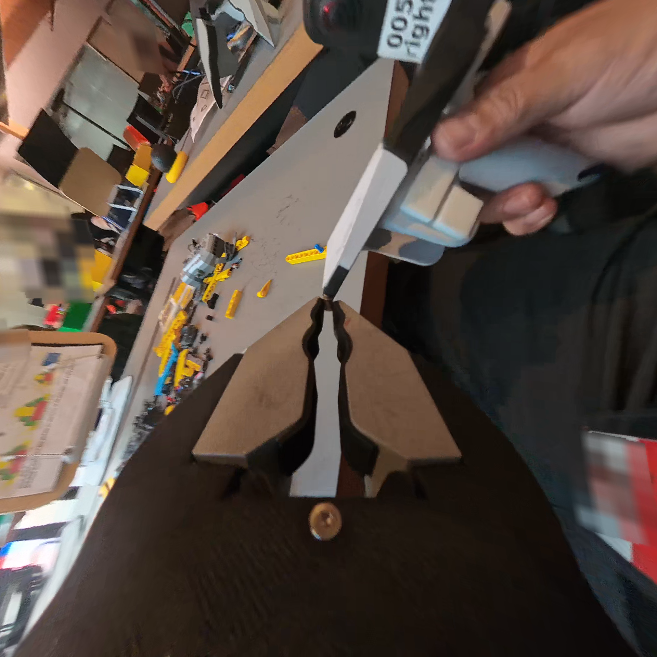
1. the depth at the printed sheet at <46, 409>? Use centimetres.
Close to 51 centimetres.
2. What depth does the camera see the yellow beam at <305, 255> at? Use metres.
0.29 metres from the camera.
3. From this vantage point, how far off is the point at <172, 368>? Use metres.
Approximately 0.46 metres.
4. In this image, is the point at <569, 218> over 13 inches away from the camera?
No
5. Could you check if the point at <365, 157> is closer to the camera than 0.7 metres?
Yes
